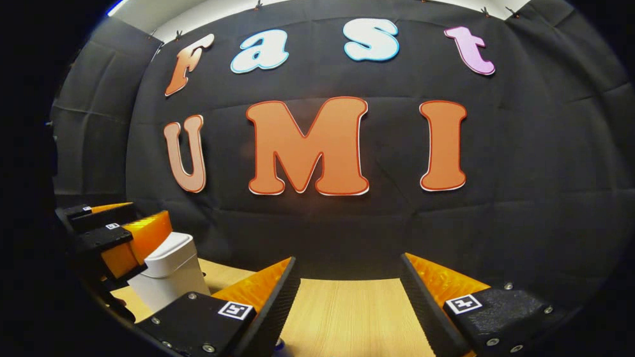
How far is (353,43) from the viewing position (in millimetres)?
543

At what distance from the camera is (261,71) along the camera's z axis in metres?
0.591

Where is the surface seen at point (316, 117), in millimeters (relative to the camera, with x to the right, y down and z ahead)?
(-5, -193, 547)

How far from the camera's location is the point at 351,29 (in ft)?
1.808

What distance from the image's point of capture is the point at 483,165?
47.6cm

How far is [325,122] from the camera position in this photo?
542 mm

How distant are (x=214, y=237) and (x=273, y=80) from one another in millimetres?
663

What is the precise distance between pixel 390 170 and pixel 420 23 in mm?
690

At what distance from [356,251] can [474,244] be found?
42.2cm

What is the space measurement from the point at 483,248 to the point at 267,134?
0.855 m

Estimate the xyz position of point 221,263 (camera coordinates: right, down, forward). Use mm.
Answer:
(-397, 392, 704)

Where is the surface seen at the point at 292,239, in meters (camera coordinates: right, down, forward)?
(-0.084, 0.219, 0.626)

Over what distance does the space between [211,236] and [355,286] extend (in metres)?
0.558

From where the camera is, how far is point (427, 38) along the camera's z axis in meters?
0.491

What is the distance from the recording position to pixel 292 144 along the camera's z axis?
56.9 centimetres

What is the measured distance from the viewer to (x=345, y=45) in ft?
1.793

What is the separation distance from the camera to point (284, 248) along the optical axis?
638 mm

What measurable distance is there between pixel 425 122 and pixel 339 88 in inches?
10.71

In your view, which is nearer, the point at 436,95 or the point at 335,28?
the point at 436,95

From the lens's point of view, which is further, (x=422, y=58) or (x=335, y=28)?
(x=335, y=28)

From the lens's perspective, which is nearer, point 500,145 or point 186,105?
point 500,145
